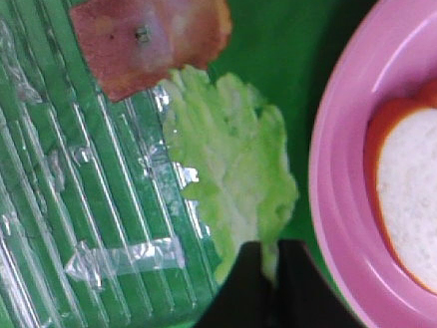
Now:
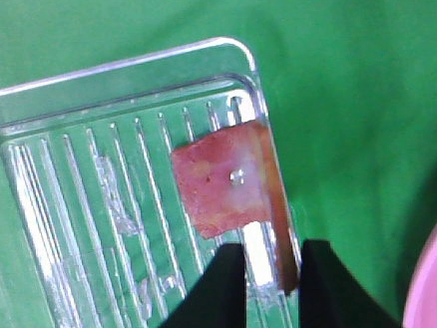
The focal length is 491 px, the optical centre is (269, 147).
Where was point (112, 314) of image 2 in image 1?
[23, 191]
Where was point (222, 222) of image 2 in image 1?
[131, 83]
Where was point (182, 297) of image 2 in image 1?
[95, 168]
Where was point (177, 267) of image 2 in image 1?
[88, 137]
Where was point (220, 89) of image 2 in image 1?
out of view
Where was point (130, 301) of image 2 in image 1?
[41, 175]
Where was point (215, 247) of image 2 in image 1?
[125, 111]
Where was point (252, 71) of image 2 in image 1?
out of view
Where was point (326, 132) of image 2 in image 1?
out of view
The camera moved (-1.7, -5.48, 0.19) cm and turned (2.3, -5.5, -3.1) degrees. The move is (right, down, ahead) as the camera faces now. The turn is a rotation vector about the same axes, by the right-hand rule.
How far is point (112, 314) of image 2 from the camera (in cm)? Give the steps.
In image 1: (23, 191)
Lens distortion: small
With the camera's turn undone = (23, 191) rotated by (-2.3, 5.5, 3.1) degrees = (76, 197)
Disparity in y = 197 - 314 = -117 px
Pixels from centre = 197 - 147 = 50 px
Depth = (focal length * move down - pixels from centre * move ahead) / disparity = (491 * (-5.48) - 50 * 0.19) / (-117) = (-2690.68 - 9.5) / (-117) = -2700.18 / (-117) = 23.1 cm
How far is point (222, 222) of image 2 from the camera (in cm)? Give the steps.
In image 1: (131, 83)
Lens distortion: small
With the camera's turn undone = (131, 83) rotated by (-2.3, 5.5, 3.1) degrees = (184, 98)
Disparity in y = 98 - 222 = -124 px
Pixels from centre = 98 - 147 = -49 px
Depth = (focal length * move down - pixels from centre * move ahead) / disparity = (491 * (-5.48) - (-49) * 0.19) / (-124) = (-2690.68 - (-9.31)) / (-124) = -2681.37 / (-124) = 21.6 cm
